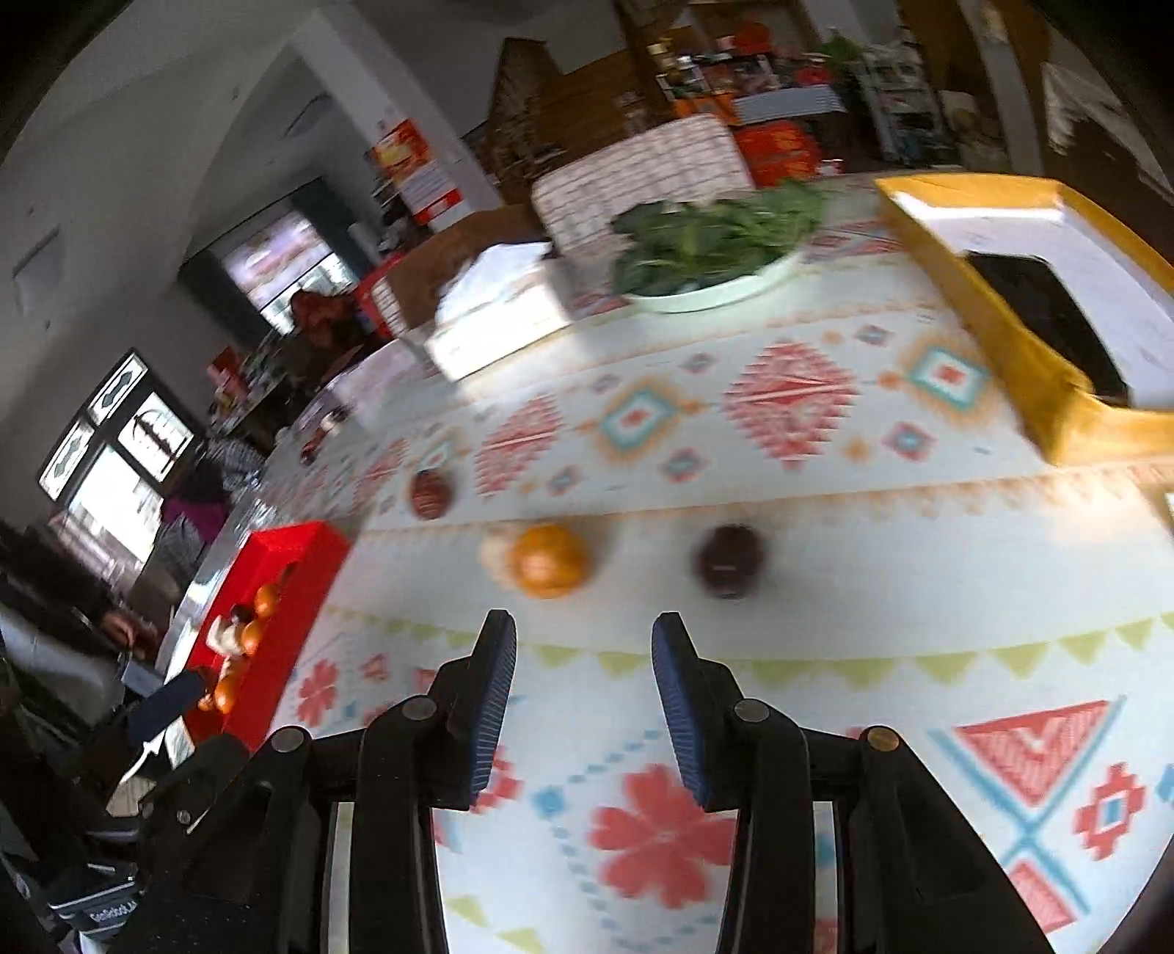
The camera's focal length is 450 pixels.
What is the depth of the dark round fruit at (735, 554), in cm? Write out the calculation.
Actual span ≈ 2.7 cm
Endpoints: (709, 591), (753, 530)
Apparent span = √((753 - 709)² + (591 - 530)²) = 75 px
Depth = focal length · actual span / apparent span = 450 · 2.7 / 75 = 16.2 cm
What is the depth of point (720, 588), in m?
0.154
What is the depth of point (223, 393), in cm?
339.9
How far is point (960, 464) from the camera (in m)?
0.138
